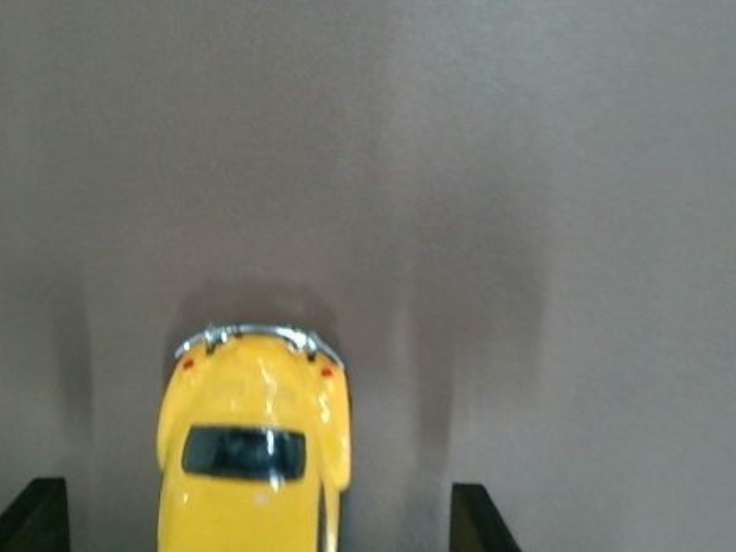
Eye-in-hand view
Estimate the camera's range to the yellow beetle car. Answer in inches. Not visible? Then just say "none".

5.3 inches

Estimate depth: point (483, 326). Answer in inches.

6.4 inches

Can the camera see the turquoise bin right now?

no

